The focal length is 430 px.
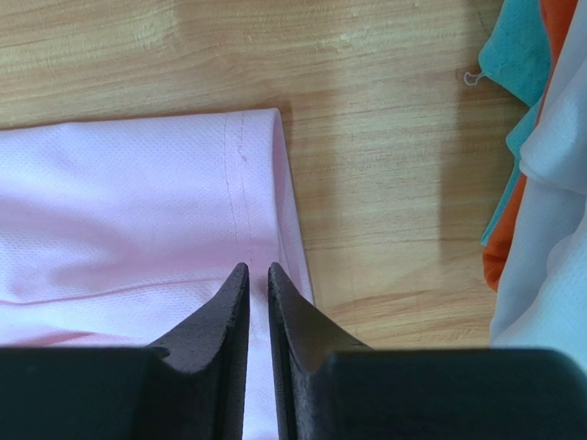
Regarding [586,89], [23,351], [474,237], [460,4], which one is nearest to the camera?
[23,351]

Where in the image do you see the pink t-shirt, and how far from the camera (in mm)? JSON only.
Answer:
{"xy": [44, 200], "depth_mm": 177}

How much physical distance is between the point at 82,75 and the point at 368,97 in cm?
11.5

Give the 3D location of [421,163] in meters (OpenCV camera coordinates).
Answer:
(0.051, -0.023, 0.174)

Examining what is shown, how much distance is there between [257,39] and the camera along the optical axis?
160 millimetres

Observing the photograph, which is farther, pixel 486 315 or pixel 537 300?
pixel 486 315

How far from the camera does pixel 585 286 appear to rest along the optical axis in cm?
10.9

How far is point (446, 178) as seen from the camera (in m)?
0.18

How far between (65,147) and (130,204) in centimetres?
3.5

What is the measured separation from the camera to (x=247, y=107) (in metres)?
0.17

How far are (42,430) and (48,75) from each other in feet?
0.58

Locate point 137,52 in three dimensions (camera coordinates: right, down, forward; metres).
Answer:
(-0.061, -0.066, 0.163)

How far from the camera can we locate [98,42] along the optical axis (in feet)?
0.53

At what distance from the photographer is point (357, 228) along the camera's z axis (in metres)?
0.18

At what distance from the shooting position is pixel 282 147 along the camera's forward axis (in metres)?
0.17

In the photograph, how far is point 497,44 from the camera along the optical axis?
14.8 centimetres

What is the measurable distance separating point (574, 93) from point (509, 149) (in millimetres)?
46

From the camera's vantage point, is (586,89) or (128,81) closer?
(586,89)
